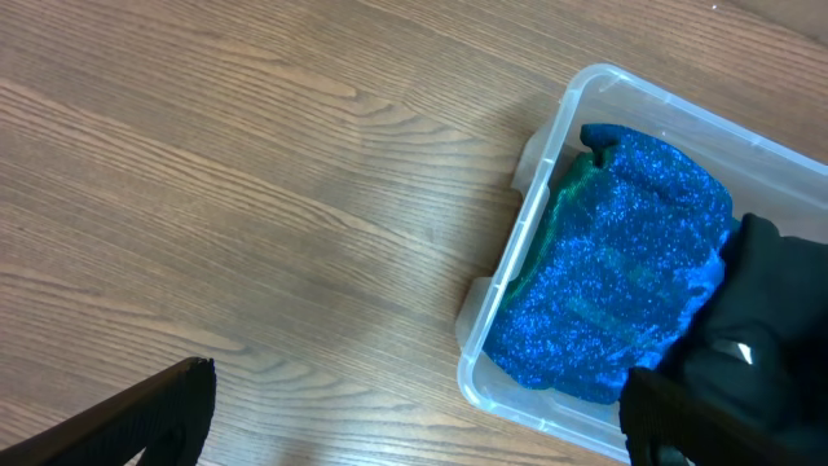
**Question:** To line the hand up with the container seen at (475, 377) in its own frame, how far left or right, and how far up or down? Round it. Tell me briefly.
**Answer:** Move 0.05 m to the right and 0.16 m down.

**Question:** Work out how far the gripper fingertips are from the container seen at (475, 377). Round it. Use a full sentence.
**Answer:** From the end effector fingertips to the container seen at (475, 377) it is 0.24 m.

